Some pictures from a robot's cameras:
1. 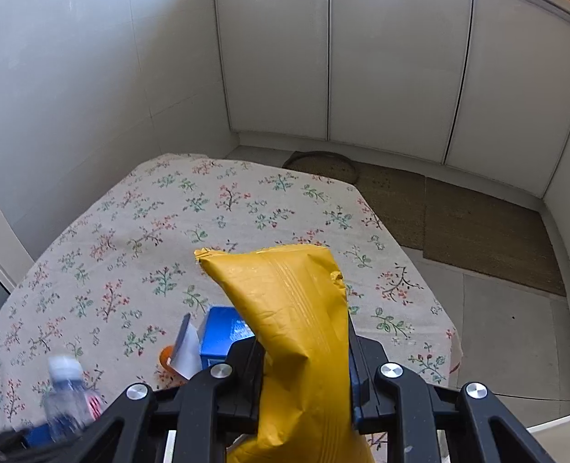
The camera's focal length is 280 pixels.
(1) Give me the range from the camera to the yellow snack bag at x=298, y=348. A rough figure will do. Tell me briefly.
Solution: 7 cm.
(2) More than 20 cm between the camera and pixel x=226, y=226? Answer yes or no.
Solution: Yes
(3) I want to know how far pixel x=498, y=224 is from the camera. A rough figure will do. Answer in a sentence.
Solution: That's 68 cm.
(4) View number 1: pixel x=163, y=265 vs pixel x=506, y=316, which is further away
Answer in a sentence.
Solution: Pixel x=506, y=316 is deeper.
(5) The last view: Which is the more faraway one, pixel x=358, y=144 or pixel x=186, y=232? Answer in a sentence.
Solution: Pixel x=358, y=144, it's more distant.
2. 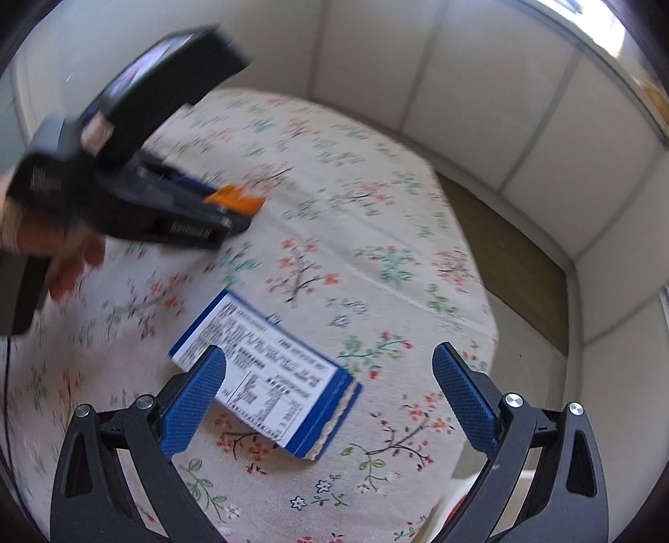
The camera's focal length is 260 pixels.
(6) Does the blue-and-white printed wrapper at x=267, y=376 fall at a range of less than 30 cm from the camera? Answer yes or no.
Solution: Yes
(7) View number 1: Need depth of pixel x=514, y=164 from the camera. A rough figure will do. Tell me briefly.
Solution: Around 65 cm.
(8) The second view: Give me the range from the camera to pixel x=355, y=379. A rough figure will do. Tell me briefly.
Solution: About 14 cm.
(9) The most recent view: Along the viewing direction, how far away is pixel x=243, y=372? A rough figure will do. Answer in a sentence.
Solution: That's 13 cm.
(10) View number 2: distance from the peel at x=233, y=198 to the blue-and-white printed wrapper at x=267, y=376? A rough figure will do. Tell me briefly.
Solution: Roughly 16 cm.
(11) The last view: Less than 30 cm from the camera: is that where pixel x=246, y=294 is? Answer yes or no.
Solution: Yes
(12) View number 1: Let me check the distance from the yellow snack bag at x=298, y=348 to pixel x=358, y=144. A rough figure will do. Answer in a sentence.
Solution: The distance is about 91 cm.
